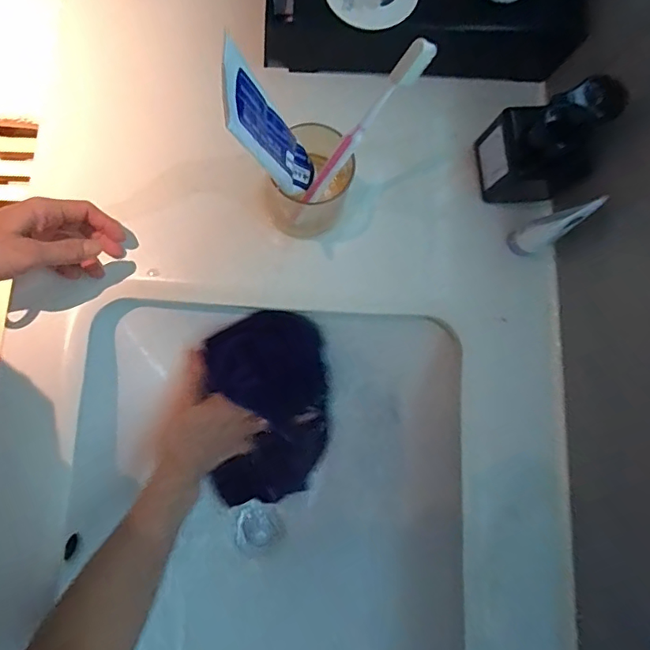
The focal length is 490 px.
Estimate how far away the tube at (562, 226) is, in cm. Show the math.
Edges: (511, 250), (608, 198)
True size across the view: about 9.5 cm
Apparent size = sqrt((608 - 511)^2 + (250 - 198)^2) = 110 px
Distance = focal length * true size / apparent size = 490 * 9.5 / 110 = 42.3 cm
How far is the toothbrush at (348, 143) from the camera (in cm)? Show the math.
Edges: (430, 41), (293, 224)
True size across the view: about 17.9 cm
Apparent size = sqrt((430 - 293)^2 + (224 - 41)^2) = 229 px
Distance = focal length * true size / apparent size = 490 * 17.9 / 229 = 38.3 cm
